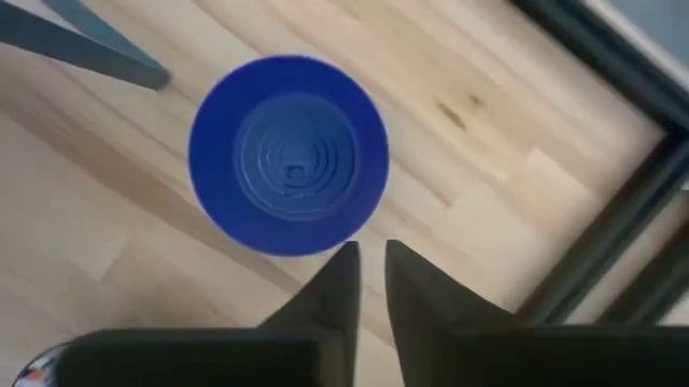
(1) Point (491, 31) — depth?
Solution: ~243 millimetres
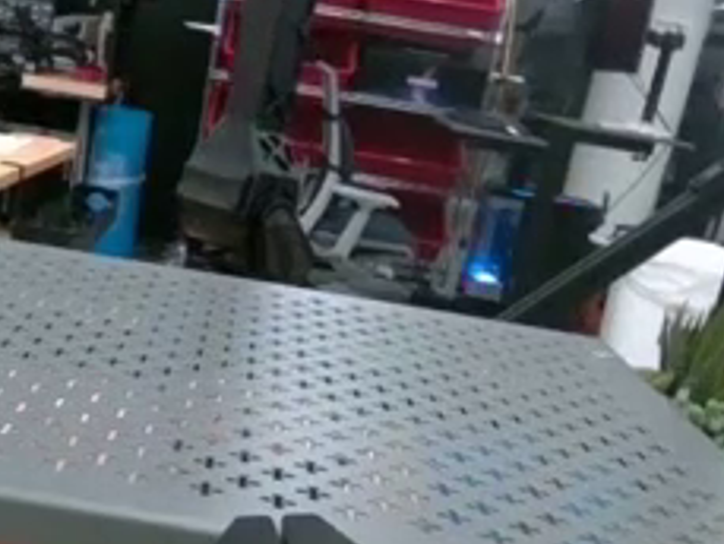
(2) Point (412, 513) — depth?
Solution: ~230 millimetres
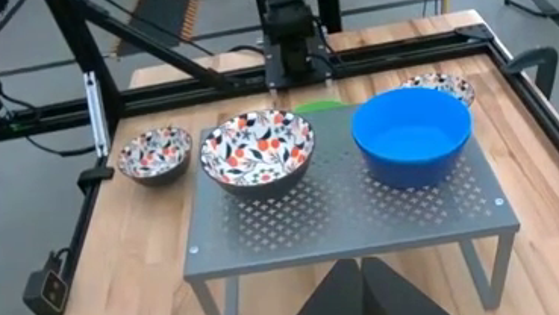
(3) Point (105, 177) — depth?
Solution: ~840 millimetres
